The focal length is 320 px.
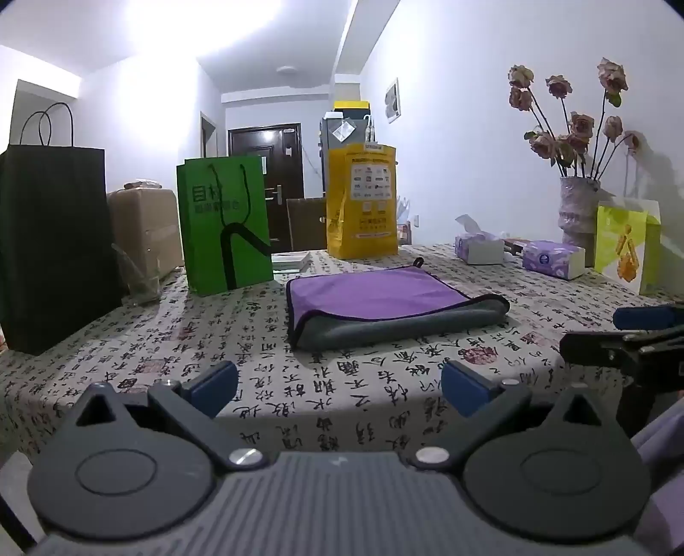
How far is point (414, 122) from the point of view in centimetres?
205.9

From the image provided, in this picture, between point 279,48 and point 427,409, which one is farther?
point 279,48

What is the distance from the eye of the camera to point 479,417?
7.2 cm

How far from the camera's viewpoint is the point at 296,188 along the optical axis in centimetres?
473.4

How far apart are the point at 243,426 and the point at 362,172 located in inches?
27.06

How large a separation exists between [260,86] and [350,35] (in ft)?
6.934

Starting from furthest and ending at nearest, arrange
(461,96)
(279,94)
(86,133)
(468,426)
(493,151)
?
(279,94) > (86,133) > (461,96) > (493,151) > (468,426)

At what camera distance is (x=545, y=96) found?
2.620 feet

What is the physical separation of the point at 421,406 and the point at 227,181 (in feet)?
1.745

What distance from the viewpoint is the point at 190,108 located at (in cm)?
286.4

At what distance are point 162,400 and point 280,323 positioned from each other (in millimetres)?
370

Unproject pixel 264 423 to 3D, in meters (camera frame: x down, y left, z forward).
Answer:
(0.117, 0.065, 0.249)

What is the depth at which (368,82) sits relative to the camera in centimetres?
315.2

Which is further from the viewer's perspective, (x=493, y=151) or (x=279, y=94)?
(x=279, y=94)

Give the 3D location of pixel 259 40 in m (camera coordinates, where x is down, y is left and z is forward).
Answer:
(-2.680, 0.892, 2.649)

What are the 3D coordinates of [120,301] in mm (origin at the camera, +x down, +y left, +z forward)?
(32, 448, 538)

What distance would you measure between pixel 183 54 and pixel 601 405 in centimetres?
383.5

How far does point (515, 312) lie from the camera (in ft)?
1.428

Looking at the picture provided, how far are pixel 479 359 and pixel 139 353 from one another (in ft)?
1.355

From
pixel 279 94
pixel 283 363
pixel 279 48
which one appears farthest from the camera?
pixel 279 94

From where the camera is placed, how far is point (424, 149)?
6.429 feet

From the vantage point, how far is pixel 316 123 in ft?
15.192

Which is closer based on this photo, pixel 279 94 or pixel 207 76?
pixel 207 76
